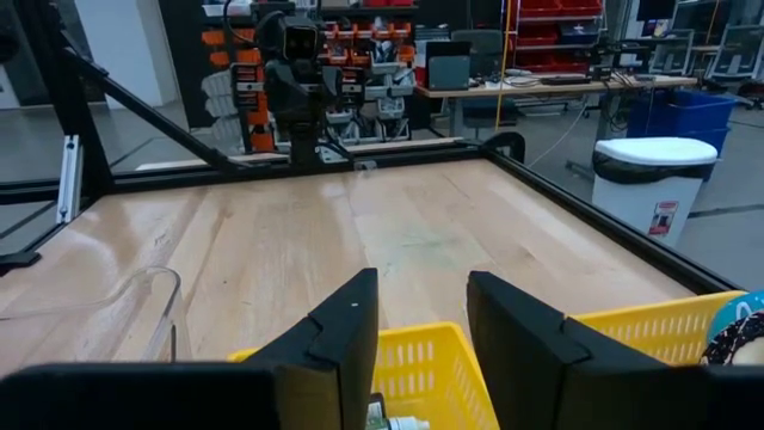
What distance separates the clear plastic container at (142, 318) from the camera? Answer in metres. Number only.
0.37
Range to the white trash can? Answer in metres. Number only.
1.59
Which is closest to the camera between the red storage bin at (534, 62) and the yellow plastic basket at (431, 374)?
yellow plastic basket
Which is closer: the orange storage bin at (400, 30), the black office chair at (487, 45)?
orange storage bin
